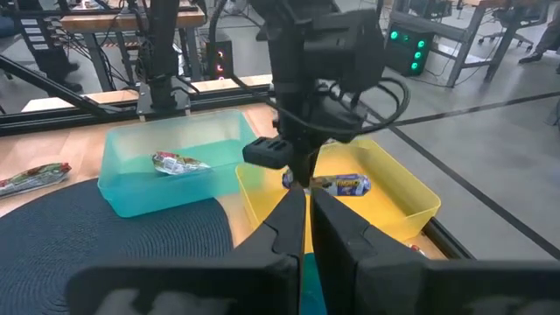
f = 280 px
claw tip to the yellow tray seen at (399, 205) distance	41 centimeters
